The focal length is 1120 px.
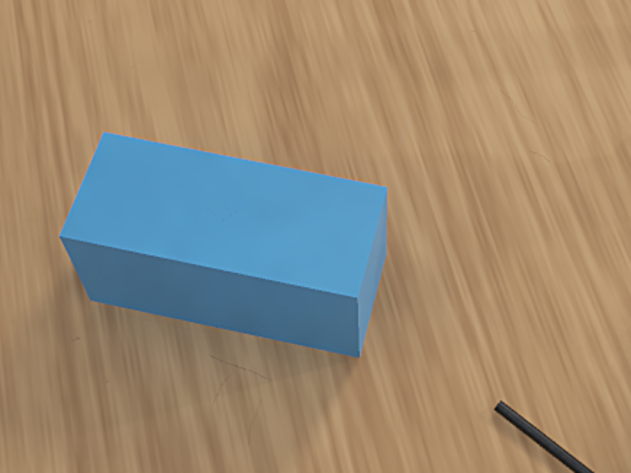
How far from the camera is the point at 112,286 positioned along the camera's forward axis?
1.886 feet

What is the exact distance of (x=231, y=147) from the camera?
644mm

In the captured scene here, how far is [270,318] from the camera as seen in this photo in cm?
56.0

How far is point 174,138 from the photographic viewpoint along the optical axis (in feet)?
2.128

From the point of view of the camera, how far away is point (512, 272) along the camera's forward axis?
595mm

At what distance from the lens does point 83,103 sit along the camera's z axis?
0.664m

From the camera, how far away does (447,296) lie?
0.589m

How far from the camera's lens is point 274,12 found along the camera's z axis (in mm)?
693
